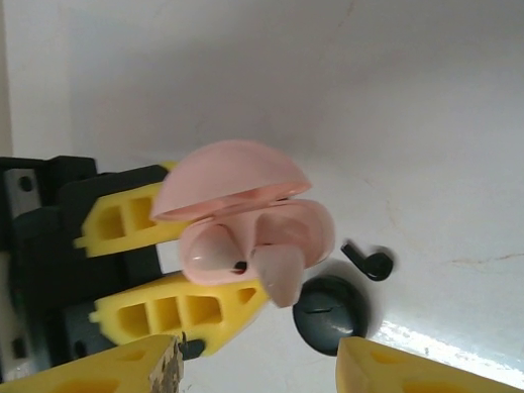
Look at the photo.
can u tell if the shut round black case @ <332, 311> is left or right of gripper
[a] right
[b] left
a
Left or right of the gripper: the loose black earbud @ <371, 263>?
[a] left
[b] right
b
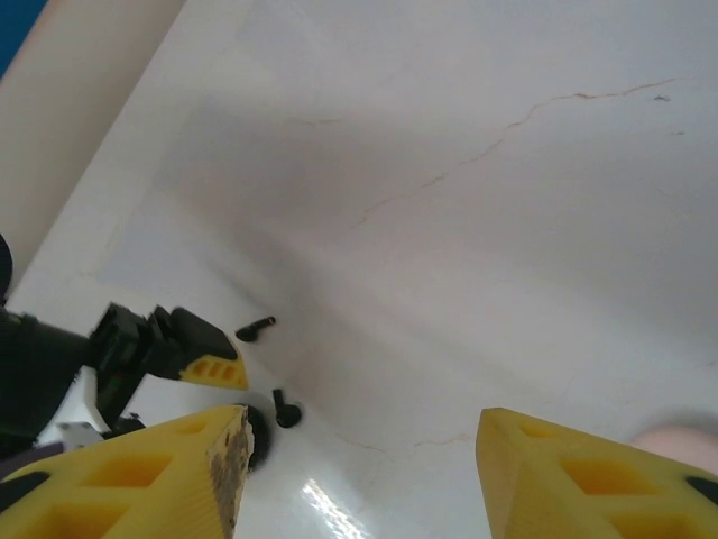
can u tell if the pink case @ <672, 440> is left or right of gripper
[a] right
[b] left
a
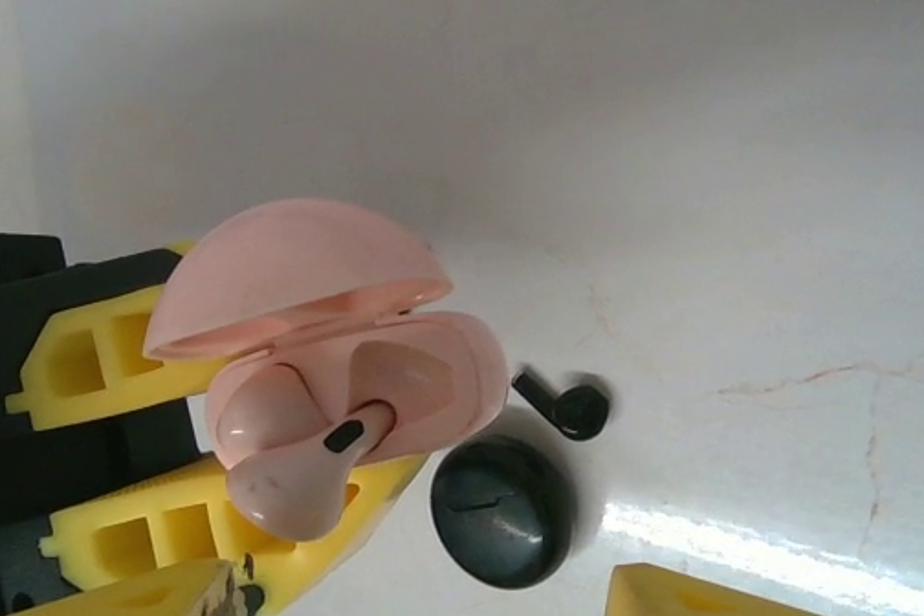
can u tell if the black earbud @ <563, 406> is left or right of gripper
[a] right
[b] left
a
